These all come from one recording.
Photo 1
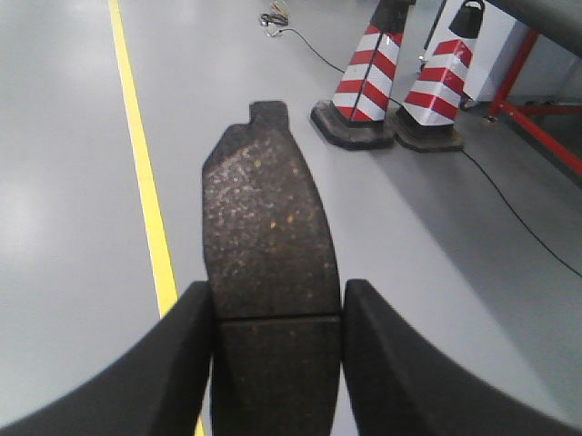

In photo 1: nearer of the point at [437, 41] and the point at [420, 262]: The point at [420, 262]
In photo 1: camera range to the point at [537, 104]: 265 centimetres
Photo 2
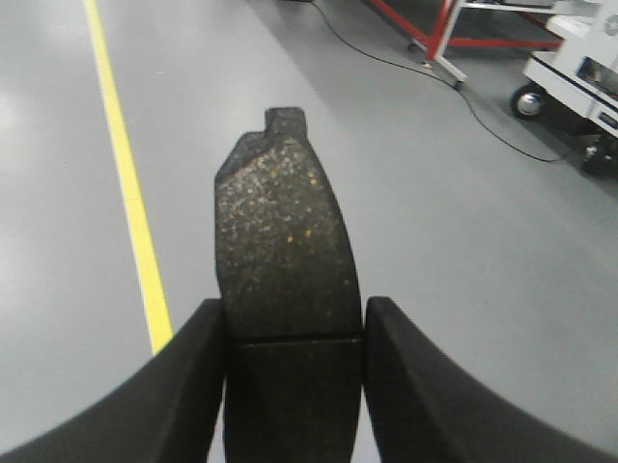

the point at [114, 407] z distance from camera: 8 centimetres
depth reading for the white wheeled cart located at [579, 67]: 230 centimetres
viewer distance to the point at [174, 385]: 8 centimetres
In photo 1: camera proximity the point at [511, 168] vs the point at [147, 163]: The point at [147, 163]
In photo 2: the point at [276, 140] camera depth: 13 centimetres
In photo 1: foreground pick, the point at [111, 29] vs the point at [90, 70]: The point at [90, 70]
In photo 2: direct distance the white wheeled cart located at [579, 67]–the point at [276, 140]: 265 centimetres
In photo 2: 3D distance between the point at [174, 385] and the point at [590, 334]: 179 centimetres
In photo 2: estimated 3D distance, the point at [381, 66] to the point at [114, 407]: 302 centimetres
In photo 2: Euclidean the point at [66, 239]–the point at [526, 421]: 152 centimetres
